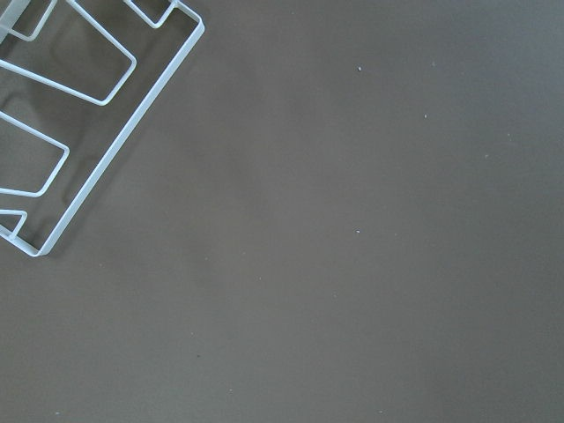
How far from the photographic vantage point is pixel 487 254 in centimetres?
33.7

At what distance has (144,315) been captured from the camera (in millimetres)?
331

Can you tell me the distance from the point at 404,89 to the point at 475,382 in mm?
248

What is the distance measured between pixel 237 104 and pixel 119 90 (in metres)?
0.10

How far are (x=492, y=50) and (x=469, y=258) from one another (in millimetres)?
171

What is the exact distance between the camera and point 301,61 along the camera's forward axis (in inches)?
13.02

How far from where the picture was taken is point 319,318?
0.33 m

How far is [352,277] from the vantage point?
33.4cm

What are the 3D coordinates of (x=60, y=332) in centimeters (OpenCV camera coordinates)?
(-17.9, 9.6, 33.0)

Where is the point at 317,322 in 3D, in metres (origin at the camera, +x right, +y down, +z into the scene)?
(0.029, 0.088, 0.334)

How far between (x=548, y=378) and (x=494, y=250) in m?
0.12

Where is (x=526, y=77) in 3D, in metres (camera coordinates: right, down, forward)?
(0.200, -0.111, 0.335)

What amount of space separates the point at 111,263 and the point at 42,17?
0.667 feet

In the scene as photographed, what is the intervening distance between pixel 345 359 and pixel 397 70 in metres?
0.24

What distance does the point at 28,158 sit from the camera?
327mm

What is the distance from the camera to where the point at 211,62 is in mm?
329

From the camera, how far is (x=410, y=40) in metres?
0.33

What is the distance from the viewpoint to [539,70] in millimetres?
335
